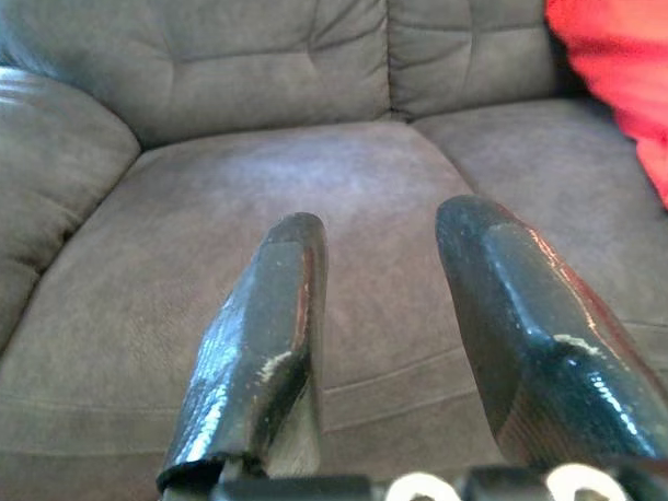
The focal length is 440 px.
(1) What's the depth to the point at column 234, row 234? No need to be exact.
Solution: 18 inches
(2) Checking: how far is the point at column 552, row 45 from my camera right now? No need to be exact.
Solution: 30 inches
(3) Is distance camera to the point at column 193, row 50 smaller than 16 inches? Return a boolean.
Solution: False
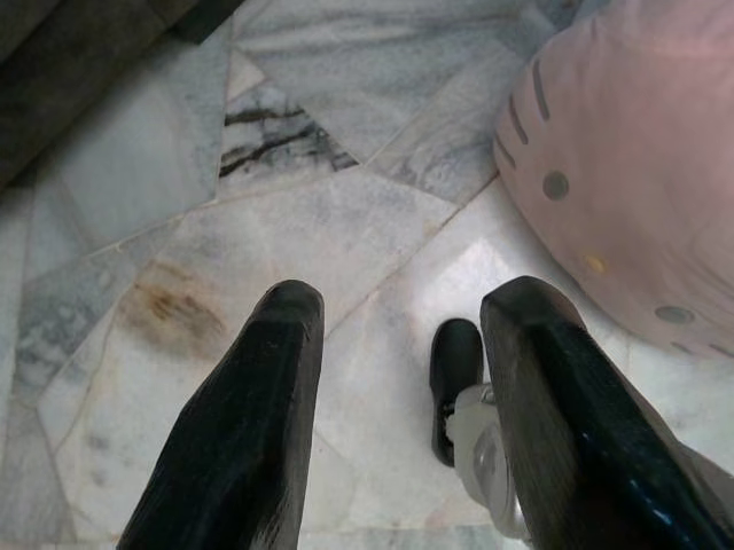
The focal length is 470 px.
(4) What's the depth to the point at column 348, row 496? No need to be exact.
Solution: 25 inches
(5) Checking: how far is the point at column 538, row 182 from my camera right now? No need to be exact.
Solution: 20 inches
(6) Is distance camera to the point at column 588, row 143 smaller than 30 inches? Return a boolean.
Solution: True
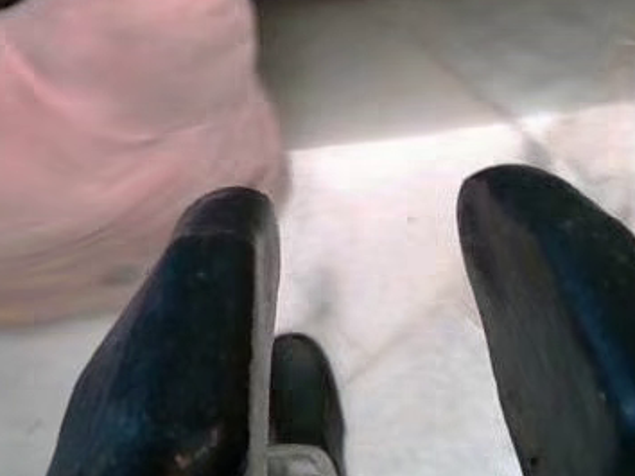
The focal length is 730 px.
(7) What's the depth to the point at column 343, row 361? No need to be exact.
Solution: 26 inches
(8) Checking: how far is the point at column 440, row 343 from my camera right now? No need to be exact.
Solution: 26 inches
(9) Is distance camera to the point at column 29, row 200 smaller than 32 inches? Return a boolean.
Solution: True
